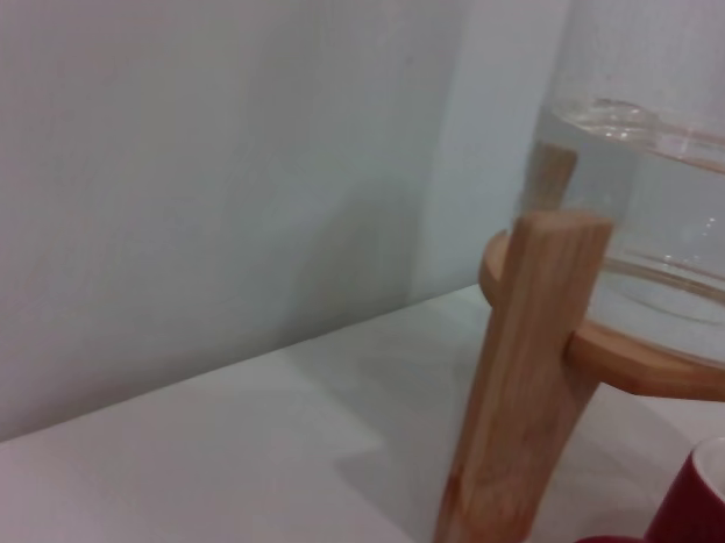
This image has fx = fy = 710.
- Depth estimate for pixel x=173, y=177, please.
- 31.5 cm
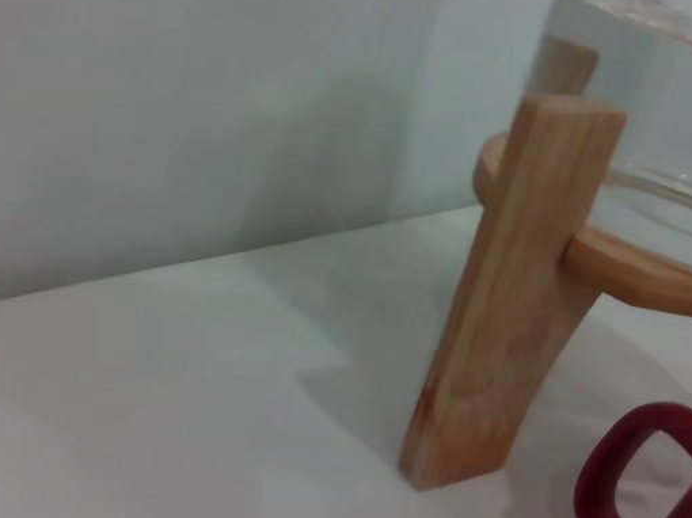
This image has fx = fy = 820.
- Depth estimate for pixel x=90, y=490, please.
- 25.3 cm
